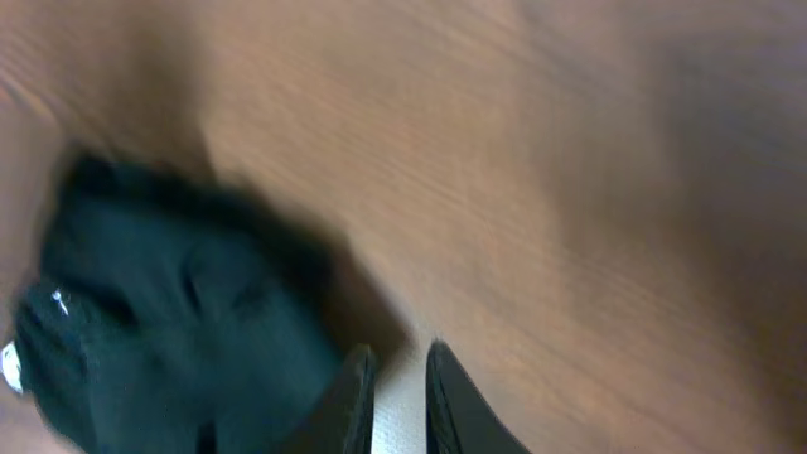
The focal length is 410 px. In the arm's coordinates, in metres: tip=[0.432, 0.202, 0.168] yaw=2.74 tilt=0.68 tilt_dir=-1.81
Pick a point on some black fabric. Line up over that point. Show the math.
Black fabric: pixel (180, 357)
Spot straight below the gripper: (437, 343)
Offset right in the picture ≈ -0.178 m
Offset up in the picture ≈ -0.013 m
Picture right, in the arm's axes = (cos(yaw), sin(yaw)) = (cos(2.74), sin(2.74)) = (-0.920, 0.391)
Picture up, in the arm's axes = (-sin(yaw), cos(yaw)) = (-0.391, -0.920)
Move = offset right × picture right + offset up × picture up = -0.178 × (-0.920, 0.391) + (-0.013) × (-0.391, -0.920) = (0.169, -0.058) m
New position = tip + move = (0.432, 0.202) + (0.169, -0.058) = (0.601, 0.144) m
Distance to move = √(0.169² + (-0.058)²) = 0.179 m
Lined up to begin with (within 0.02 m)? 0.179 ≥ 0.02, so no
